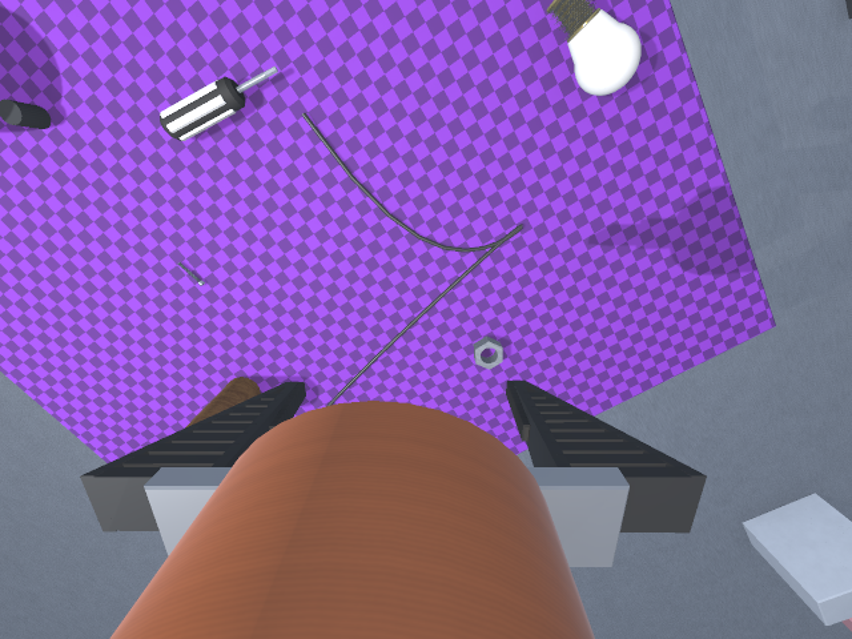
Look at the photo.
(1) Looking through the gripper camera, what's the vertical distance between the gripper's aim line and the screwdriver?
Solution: Up 0.12 metres
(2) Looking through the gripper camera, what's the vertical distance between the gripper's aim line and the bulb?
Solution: Up 0.15 metres
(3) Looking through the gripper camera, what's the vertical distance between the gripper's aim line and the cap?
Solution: Up 0.11 metres
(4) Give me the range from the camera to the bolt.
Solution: 0.33 metres
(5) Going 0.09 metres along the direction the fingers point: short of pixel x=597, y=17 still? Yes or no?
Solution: Yes
